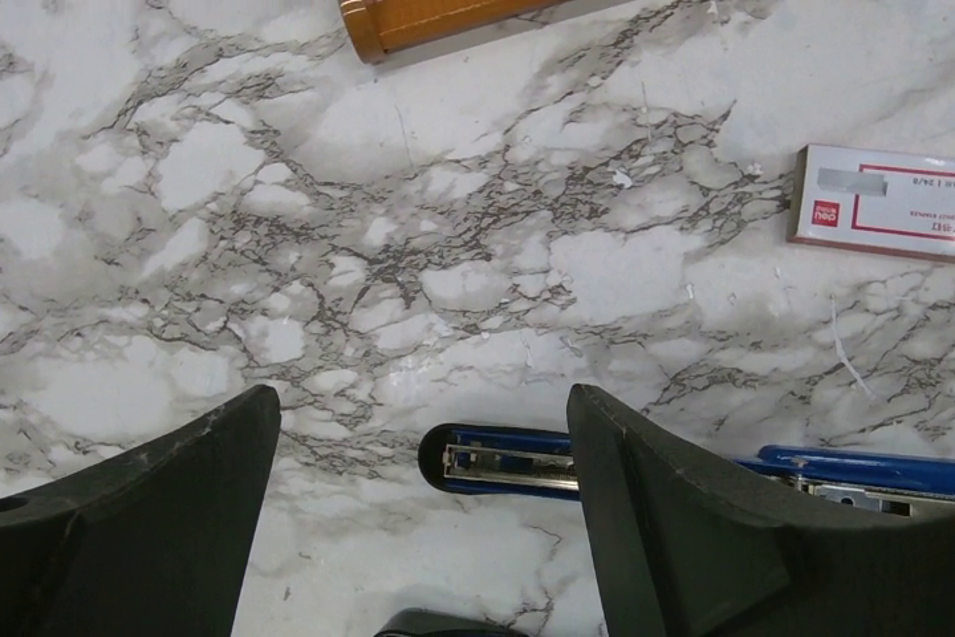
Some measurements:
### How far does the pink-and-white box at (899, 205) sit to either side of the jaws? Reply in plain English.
Laterally, the pink-and-white box at (899, 205) lies away from the gripper tips by 18.5 cm right.

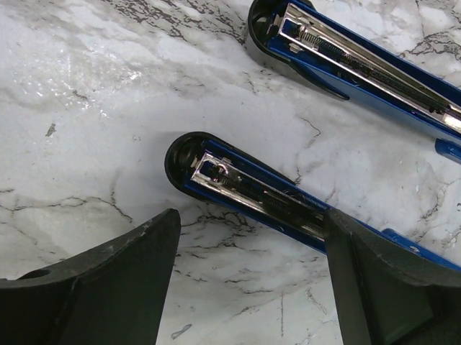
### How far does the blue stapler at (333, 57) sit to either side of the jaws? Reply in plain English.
Laterally, the blue stapler at (333, 57) lies away from the gripper tips by 3.7 cm right.

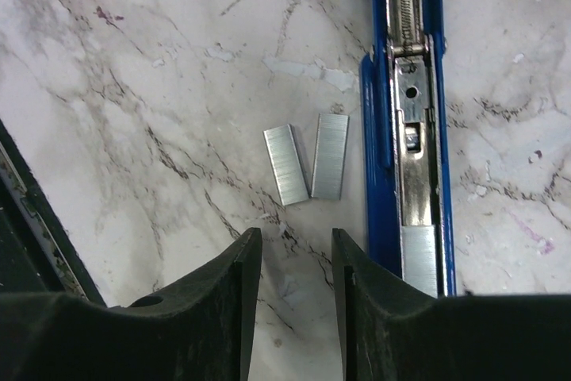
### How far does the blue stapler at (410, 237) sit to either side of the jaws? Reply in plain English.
Laterally, the blue stapler at (410, 237) lies away from the gripper tips by 4.1 cm right.

